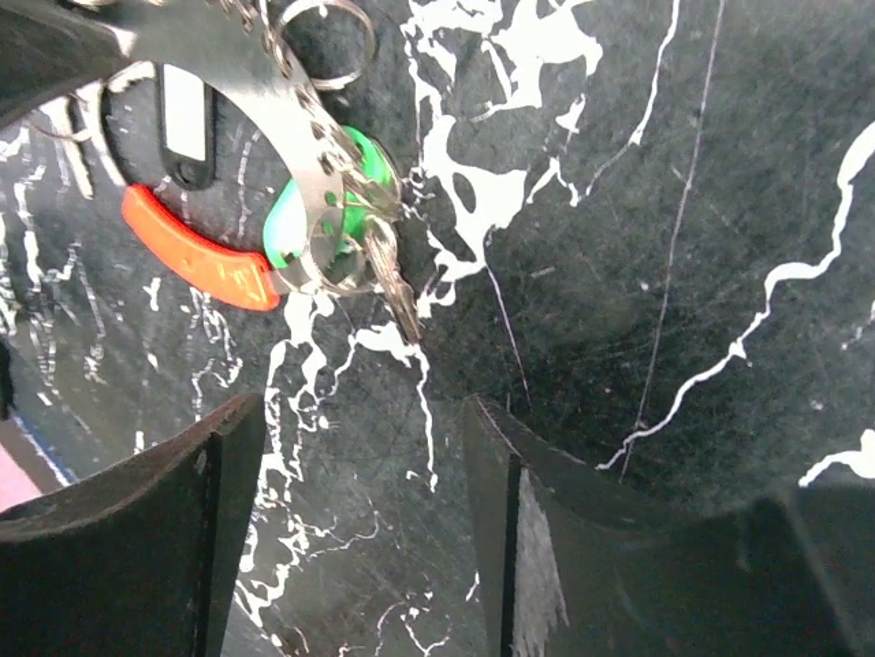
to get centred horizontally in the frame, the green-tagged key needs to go right.
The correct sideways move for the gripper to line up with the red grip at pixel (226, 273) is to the left.
